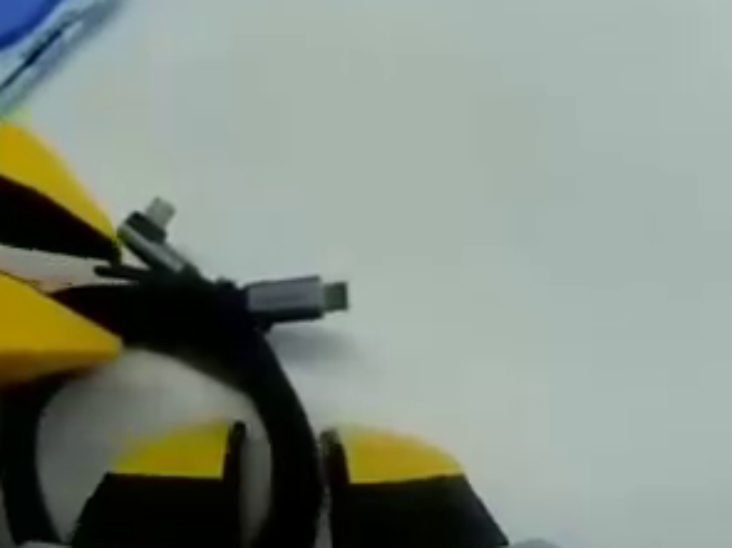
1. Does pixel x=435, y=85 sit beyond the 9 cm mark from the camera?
yes
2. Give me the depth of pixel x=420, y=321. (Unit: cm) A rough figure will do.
14 cm
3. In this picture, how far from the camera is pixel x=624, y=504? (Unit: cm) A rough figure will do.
12 cm
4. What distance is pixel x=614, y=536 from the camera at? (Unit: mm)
116 mm
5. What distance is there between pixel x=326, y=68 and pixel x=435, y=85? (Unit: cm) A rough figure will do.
4 cm
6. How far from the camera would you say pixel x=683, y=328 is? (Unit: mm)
140 mm
